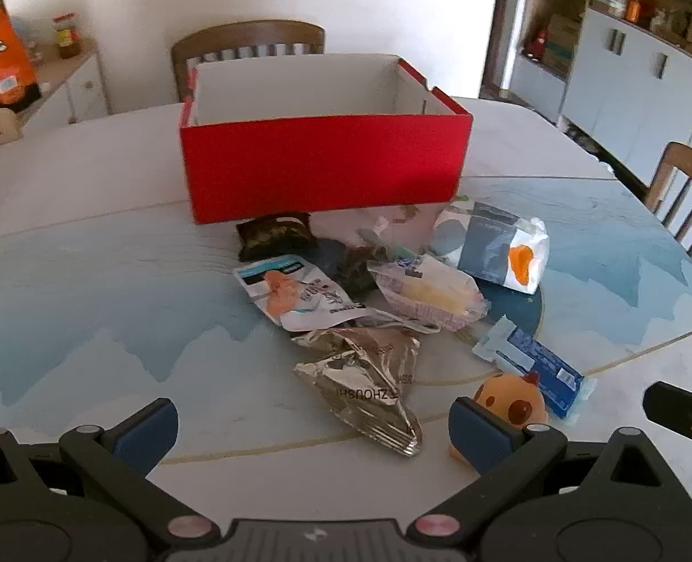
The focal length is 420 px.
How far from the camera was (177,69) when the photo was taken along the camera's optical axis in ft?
3.52

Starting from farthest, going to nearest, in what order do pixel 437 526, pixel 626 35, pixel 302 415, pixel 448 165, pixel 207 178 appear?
1. pixel 626 35
2. pixel 448 165
3. pixel 207 178
4. pixel 302 415
5. pixel 437 526

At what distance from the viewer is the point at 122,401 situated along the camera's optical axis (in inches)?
10.85

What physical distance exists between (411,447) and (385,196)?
276mm

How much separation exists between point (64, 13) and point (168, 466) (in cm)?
122.7

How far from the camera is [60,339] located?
312mm

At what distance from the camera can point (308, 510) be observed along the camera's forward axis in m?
0.23

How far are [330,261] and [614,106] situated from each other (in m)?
2.18

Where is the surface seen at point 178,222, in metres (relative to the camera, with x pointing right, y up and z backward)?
(-0.180, 0.064, -0.427)

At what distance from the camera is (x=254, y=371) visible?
0.995ft

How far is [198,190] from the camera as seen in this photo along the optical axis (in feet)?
1.26

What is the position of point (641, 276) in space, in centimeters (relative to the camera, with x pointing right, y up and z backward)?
(36.6, 1.0, -42.8)

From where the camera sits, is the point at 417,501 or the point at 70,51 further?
the point at 70,51

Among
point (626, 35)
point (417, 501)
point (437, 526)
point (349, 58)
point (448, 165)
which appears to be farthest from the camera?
point (626, 35)

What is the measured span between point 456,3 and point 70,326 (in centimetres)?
187.7

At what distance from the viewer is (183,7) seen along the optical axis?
100.2 centimetres

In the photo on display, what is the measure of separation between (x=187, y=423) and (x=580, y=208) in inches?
20.76

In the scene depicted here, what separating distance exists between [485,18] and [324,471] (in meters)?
2.06

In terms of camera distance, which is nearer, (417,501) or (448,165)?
(417,501)

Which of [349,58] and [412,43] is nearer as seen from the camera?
[349,58]

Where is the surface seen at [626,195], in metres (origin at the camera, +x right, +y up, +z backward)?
(0.457, 0.141, -0.562)

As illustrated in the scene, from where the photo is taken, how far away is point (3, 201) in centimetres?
47.3

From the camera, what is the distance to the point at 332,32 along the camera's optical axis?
1335 millimetres
